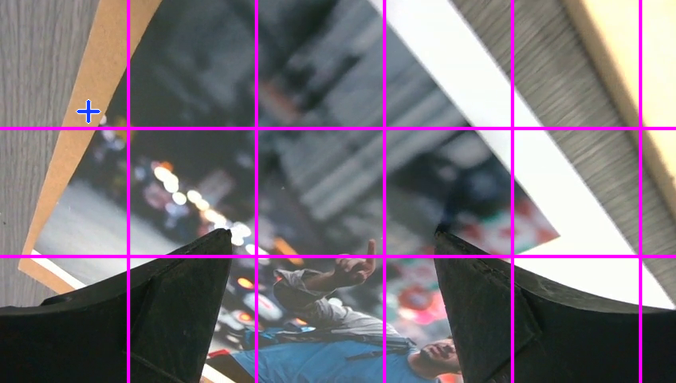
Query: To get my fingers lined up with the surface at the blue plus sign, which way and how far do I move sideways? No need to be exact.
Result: I'd say 11cm to the left.
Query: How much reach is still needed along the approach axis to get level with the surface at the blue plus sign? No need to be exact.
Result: 5cm from the fingertips.
